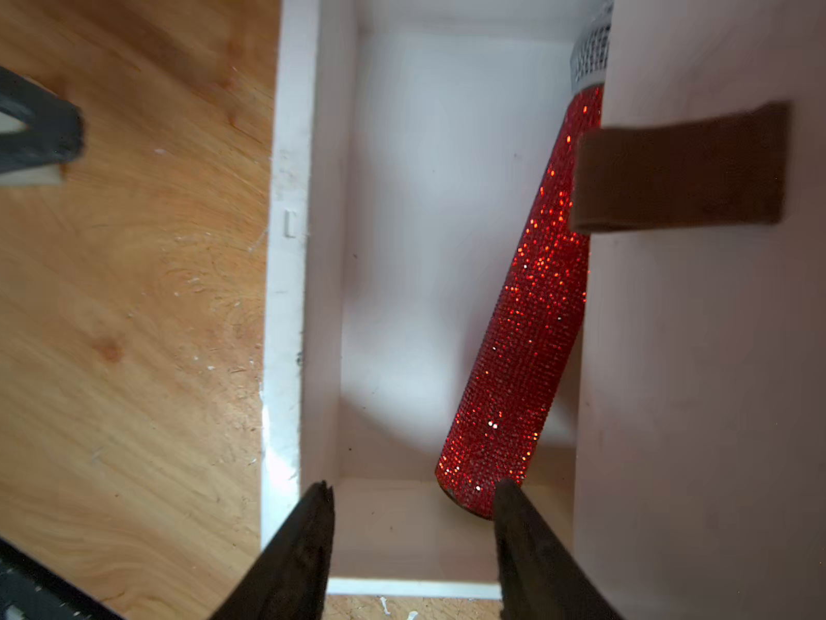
Operator: Work out how far the gripper fingertips are from the red glitter microphone at [526, 321].
[A] 2.1in
[B] 1.3in
[C] 3.5in
Robot: C
Operator: Distance the end effector must still advance to come level with the pulled-out bottom drawer at [291, 267]?
[A] 2.0in
[B] 4.3in
Robot: A
Operator: how much up/down does the arm need to go, in the end effector's frame, to face the pulled-out bottom drawer at [291, 267] straight on
[A] 1.7in down
[B] 1.7in up
Robot: B
Operator: Should the jaws be shifted right to match up with the pulled-out bottom drawer at [291, 267]?
[A] Yes
[B] No
Robot: B
